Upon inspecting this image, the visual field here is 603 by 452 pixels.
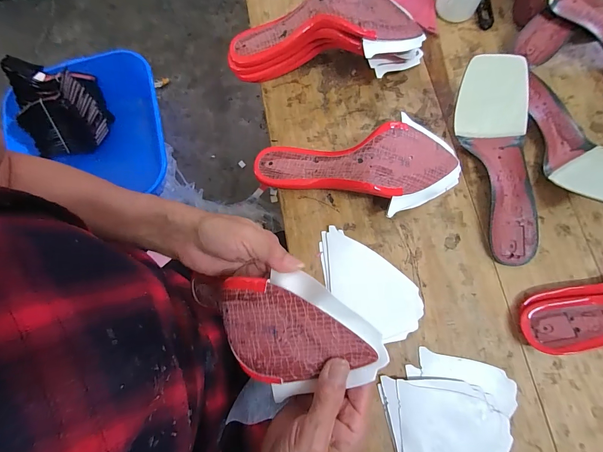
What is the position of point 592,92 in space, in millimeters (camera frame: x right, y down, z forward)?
(408, -187, 419)

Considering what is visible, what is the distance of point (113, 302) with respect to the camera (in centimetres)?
20.0

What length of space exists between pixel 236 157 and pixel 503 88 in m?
0.93

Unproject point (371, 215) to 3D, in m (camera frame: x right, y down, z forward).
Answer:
(0.089, -0.014, 0.382)

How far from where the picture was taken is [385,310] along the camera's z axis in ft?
1.15

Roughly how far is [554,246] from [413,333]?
0.688ft

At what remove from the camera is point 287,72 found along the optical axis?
1.400 feet

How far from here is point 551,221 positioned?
0.38 meters

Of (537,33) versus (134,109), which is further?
(134,109)

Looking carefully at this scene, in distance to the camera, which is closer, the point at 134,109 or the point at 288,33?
the point at 288,33

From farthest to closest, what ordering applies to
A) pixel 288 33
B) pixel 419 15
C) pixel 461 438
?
pixel 419 15 → pixel 288 33 → pixel 461 438

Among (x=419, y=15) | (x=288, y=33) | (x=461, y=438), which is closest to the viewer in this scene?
(x=461, y=438)

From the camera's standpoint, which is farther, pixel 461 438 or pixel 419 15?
pixel 419 15

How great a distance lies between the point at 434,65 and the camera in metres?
0.43

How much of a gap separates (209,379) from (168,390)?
15.1 centimetres

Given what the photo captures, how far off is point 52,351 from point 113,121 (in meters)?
1.27

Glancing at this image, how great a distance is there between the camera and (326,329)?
0.786ft

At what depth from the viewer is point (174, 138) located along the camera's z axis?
116.0 cm

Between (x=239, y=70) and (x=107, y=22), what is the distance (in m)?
1.38

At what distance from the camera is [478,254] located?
36.6 cm

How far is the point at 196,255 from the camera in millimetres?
288

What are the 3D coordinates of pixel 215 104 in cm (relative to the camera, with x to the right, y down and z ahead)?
(-34.0, -48.1, 119.6)

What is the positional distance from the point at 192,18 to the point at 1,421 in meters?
1.56
